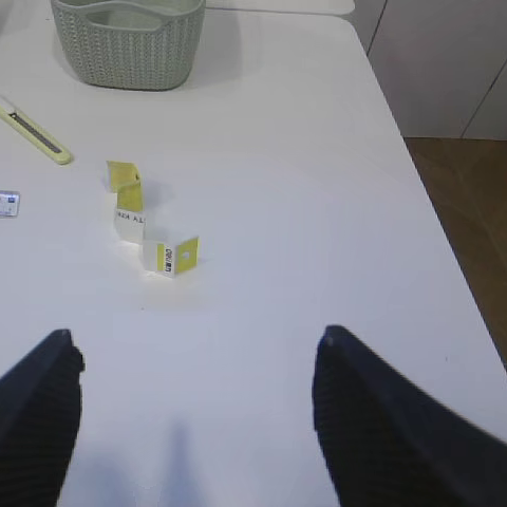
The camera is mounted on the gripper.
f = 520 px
Measure the sideways offset of the paper at pixel column 130, row 224 from the jaws. Left 0.046 metres.
Does the ray from the fingers go within 0.042 metres of the basket at pixel column 129, row 43? True or false? False.
What's the distance to the basket at pixel column 129, row 43 from the camera position? 0.504 metres.
Along the tool's pointing axis, how far past the tip is the paper at pixel column 130, row 224? 0.276 metres.
